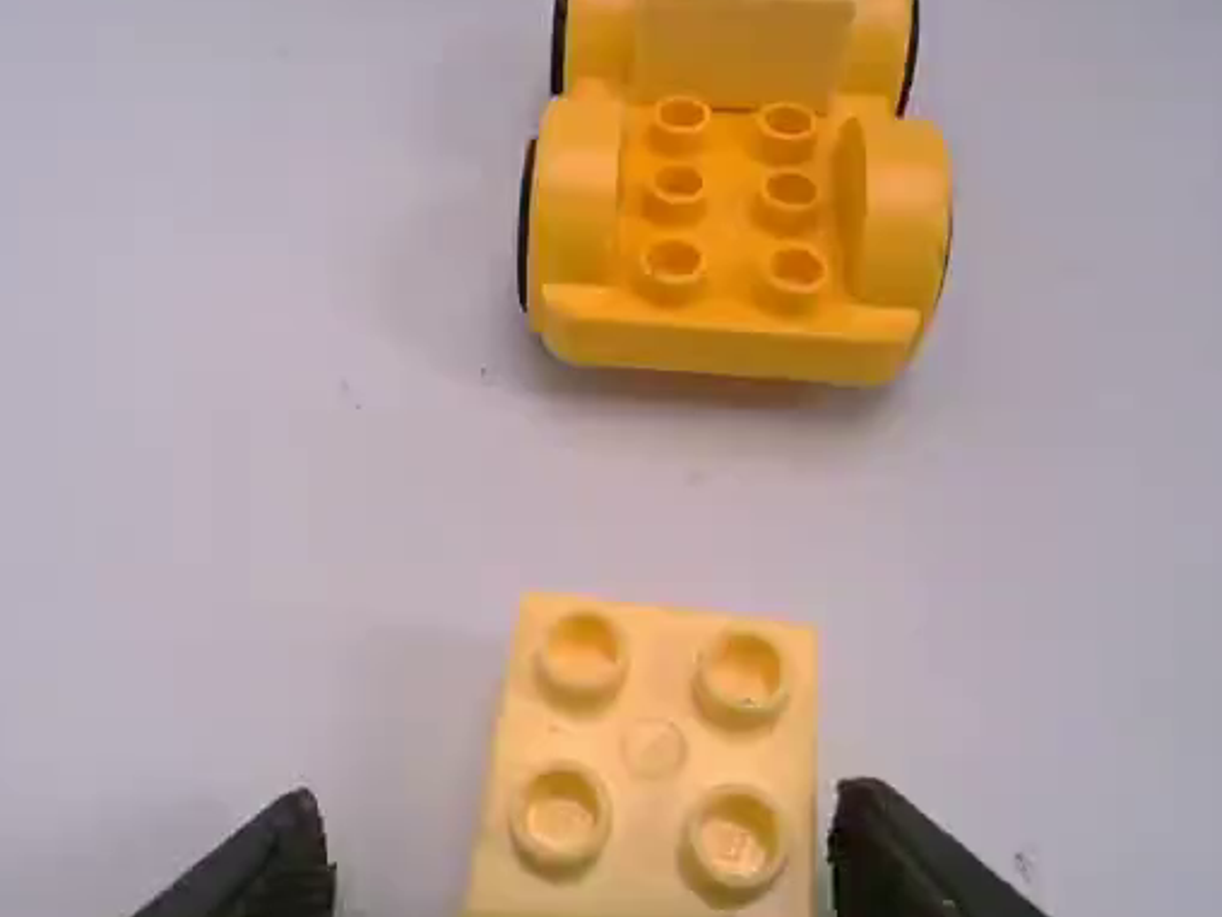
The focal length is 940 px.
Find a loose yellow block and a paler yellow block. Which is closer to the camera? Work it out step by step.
Loose yellow block: pixel (655, 788), depth ≈ 8.6 cm
Paler yellow block: pixel (749, 25), depth ≈ 13.9 cm
Comparison: 8.6 < 13.9
Closer: loose yellow block
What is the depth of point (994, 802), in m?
0.111
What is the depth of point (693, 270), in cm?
12.6
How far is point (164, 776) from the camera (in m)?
0.112
